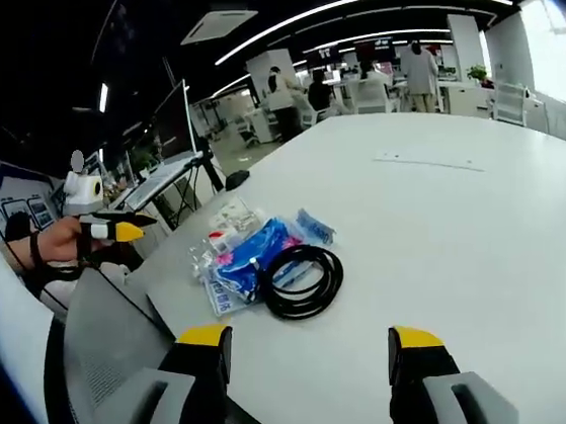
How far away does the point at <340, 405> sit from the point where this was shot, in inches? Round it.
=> 5 inches.
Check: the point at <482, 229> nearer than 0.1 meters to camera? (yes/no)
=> No.
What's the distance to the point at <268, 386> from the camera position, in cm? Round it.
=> 17 centimeters.
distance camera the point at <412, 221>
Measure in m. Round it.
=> 0.29 meters.
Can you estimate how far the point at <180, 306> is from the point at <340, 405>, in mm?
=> 298 millimeters.
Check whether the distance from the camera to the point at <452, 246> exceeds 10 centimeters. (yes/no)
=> Yes.
